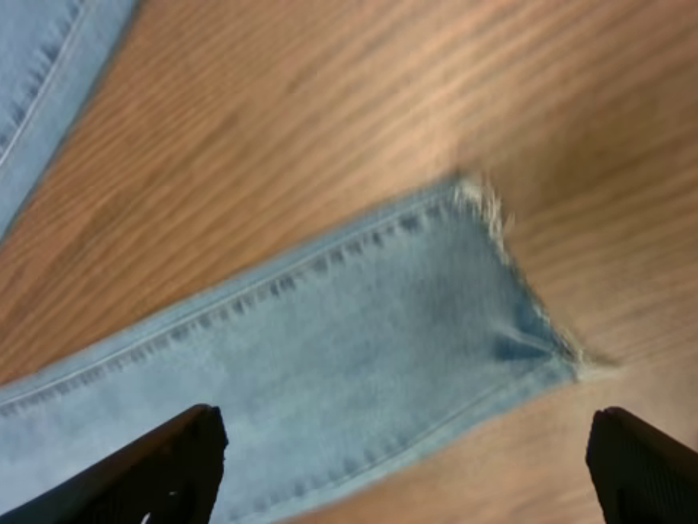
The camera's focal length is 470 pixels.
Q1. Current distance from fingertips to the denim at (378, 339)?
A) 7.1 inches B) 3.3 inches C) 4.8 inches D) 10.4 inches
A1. A

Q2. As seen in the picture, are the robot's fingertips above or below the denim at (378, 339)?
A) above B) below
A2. B

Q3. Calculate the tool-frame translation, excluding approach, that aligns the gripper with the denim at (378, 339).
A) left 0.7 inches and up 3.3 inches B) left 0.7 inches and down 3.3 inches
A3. B

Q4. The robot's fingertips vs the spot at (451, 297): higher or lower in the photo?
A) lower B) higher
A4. A

